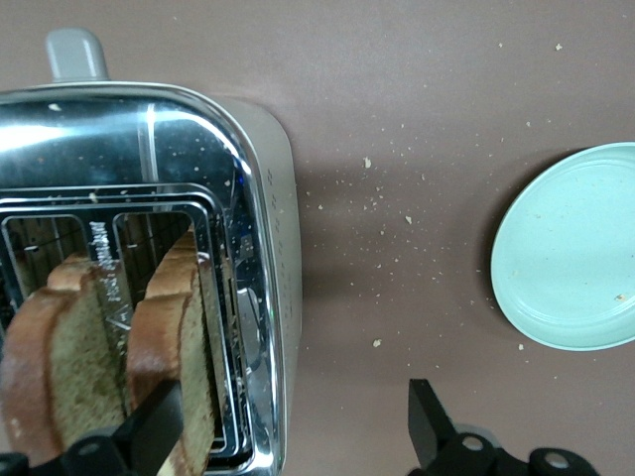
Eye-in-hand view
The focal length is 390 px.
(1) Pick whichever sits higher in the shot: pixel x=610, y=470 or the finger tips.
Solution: In the shot, the finger tips appear higher than pixel x=610, y=470.
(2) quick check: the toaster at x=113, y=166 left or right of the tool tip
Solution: That's left.
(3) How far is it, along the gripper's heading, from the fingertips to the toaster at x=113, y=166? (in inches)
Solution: Estimated 0.3 in.
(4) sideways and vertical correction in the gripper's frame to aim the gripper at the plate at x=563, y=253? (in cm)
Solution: Shift 24.1 cm right and 3.4 cm up.
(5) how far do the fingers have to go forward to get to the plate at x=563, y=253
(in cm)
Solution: 20.3 cm more.
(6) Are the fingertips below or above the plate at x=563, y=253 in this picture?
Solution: The fingertips appear below the plate at x=563, y=253 in the picture.
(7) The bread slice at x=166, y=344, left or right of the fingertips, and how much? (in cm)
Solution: Around 4.9 cm left.
